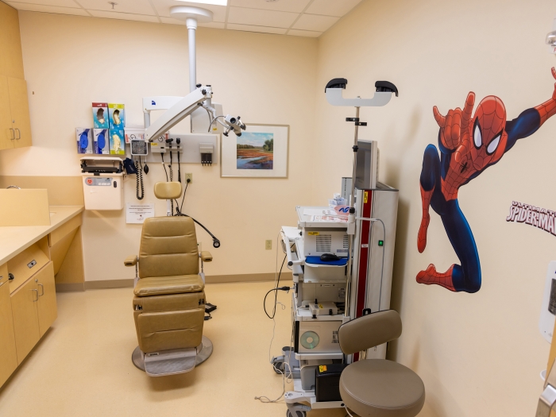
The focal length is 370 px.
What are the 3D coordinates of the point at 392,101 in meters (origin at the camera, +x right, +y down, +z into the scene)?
(0.76, -0.71, 2.40)

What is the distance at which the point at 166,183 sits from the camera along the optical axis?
10.2 feet

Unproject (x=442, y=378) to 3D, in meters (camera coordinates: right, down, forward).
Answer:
(0.86, 0.89, 1.92)

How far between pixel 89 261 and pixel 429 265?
3459 millimetres

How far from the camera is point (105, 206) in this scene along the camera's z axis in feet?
12.1

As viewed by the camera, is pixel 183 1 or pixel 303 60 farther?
pixel 303 60

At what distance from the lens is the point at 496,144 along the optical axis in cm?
155

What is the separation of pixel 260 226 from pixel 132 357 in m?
1.91

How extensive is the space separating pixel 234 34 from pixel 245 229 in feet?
6.84

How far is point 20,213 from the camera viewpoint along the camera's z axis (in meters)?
3.03

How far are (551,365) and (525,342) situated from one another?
0.77 m

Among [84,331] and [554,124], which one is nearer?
[554,124]

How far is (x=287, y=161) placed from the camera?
13.5 feet

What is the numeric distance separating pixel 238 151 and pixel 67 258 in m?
2.15

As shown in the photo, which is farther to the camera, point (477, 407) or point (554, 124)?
point (477, 407)

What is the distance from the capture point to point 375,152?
7.03 feet

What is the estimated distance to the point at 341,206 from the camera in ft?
7.77

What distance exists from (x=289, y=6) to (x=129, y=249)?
289cm

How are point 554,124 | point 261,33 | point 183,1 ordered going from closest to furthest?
1. point 554,124
2. point 183,1
3. point 261,33

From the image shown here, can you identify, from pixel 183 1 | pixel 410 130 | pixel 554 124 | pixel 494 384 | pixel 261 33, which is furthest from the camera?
pixel 261 33

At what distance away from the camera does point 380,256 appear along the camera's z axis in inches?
86.0

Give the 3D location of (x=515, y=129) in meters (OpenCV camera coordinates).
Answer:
(0.95, -0.32, 1.46)

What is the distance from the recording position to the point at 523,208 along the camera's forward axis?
1419mm
